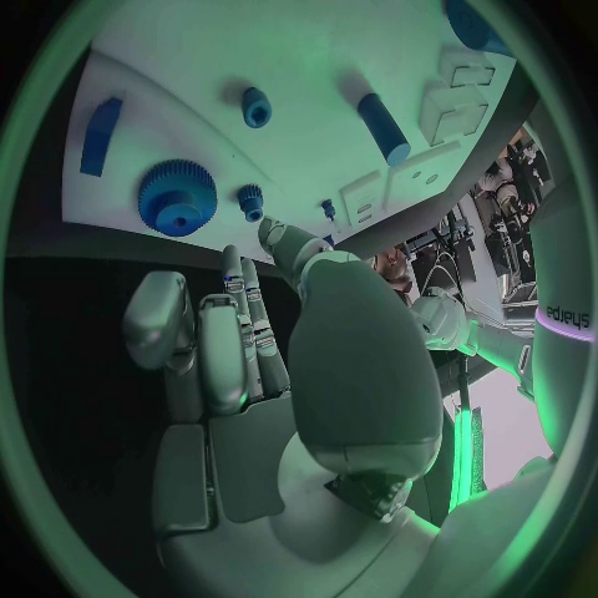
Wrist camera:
[request] I'd like the distance from the camera to the spot at column 300, row 127. Report lengths in cm. Just the number.
[reply] 8.9
[request] Quick one: depth of the blue gear at pixel column 175, row 198, in cm? Just the number.
[reply] 8.7
